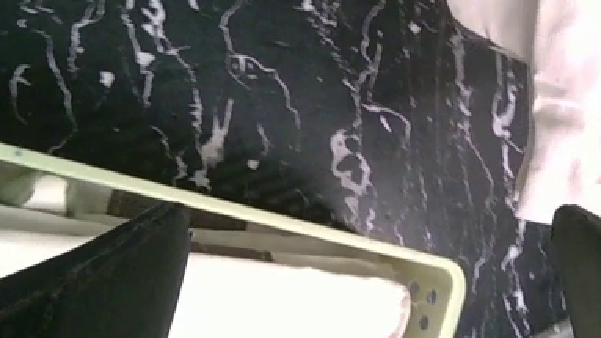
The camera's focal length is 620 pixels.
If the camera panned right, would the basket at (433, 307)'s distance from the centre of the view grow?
No.

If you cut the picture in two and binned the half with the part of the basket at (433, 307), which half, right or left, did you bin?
Right.

